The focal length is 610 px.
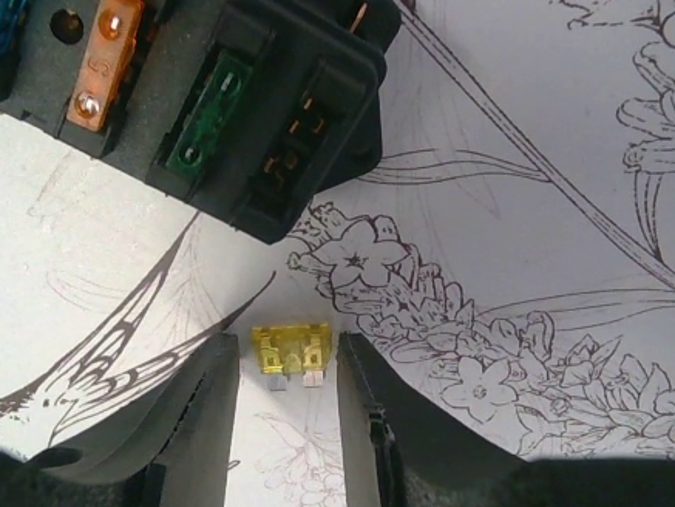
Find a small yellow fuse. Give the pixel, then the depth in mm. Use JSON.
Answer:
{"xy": [292, 351], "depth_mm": 147}

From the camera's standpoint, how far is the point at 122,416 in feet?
0.29

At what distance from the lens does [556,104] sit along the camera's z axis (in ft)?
0.41

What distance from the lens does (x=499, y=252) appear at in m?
0.14

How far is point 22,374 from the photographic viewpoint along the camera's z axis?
0.15 meters

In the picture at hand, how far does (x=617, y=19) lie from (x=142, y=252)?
10.8cm

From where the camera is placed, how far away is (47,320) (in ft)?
0.47

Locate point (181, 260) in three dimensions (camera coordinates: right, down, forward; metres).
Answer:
(-0.036, 0.002, 0.138)

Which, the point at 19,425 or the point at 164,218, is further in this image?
the point at 19,425

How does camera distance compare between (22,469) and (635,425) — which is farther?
(635,425)

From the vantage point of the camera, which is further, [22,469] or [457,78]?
[457,78]

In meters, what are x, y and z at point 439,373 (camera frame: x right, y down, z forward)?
(0.026, 0.031, 0.157)

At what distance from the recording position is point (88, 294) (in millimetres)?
140

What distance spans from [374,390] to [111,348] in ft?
0.26

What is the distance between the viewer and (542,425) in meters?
0.17

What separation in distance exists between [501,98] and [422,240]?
34mm

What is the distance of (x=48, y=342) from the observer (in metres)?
0.15

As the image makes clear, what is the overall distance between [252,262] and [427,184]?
4.3cm
